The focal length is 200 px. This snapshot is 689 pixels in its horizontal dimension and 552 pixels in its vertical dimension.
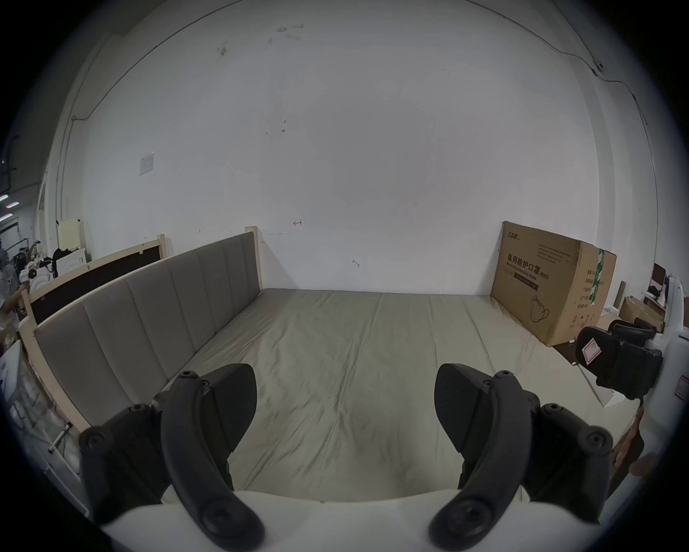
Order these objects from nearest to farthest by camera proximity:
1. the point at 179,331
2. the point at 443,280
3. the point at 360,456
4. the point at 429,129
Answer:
the point at 360,456
the point at 179,331
the point at 429,129
the point at 443,280

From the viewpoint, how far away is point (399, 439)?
36.2 centimetres

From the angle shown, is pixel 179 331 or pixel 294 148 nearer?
pixel 179 331

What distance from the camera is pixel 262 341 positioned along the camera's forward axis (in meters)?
0.707

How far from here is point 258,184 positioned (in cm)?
103.0

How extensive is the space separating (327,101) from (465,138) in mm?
792

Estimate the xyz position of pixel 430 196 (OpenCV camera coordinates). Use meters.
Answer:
(0.461, -0.435, 0.989)

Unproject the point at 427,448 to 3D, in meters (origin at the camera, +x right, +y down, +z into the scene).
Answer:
(0.188, 0.387, 0.329)

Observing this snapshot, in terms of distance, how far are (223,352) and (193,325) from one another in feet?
0.481

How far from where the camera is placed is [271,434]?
1.185 feet

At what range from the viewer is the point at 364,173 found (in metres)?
0.980

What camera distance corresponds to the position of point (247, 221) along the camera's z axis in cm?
110.3

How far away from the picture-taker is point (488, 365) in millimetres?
560

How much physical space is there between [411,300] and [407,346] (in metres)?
0.411

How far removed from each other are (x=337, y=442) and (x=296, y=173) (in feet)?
3.802

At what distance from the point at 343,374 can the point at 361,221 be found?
30.57 inches

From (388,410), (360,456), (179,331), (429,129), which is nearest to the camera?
(360,456)

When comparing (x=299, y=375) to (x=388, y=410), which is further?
(x=299, y=375)

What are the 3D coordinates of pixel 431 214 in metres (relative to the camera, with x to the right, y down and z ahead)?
(0.472, -0.340, 1.023)

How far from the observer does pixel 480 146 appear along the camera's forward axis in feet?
2.773

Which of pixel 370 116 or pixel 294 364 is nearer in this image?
pixel 294 364

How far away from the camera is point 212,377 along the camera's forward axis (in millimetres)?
67

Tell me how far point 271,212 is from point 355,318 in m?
0.744
